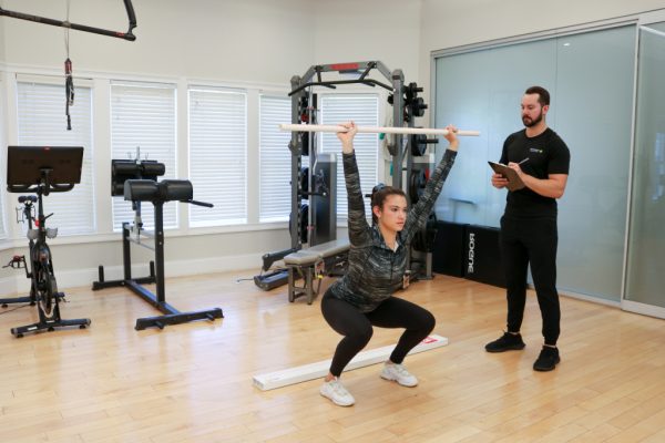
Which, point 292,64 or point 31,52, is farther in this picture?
point 292,64

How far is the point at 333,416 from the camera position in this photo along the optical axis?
2.85m

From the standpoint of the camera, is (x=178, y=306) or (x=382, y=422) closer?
(x=382, y=422)

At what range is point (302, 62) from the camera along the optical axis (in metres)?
6.79

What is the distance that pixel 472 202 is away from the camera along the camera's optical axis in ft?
20.7

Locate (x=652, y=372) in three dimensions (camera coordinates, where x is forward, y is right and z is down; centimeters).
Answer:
(350, 190, 90)

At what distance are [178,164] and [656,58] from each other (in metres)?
4.44

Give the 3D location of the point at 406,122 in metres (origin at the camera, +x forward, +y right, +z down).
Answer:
(5.68, 0.71, -0.96)

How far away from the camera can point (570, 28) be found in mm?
5211

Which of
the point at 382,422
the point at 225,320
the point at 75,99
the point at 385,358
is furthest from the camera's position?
the point at 75,99

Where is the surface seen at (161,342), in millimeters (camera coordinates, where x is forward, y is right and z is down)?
(3986, -1157, 820)

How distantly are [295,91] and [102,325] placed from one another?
278cm

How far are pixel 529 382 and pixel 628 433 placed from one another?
0.66 m

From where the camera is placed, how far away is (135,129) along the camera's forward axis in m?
5.86

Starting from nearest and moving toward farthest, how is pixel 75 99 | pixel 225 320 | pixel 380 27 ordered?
pixel 225 320
pixel 75 99
pixel 380 27

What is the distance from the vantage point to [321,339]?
13.3ft

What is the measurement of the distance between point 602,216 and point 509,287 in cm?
194

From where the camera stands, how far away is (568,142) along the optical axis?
5336 millimetres

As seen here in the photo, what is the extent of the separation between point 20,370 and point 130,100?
3.14 meters

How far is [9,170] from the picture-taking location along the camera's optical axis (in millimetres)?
4008

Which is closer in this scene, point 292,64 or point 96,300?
point 96,300

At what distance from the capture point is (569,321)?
459 centimetres

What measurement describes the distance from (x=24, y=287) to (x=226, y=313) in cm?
207
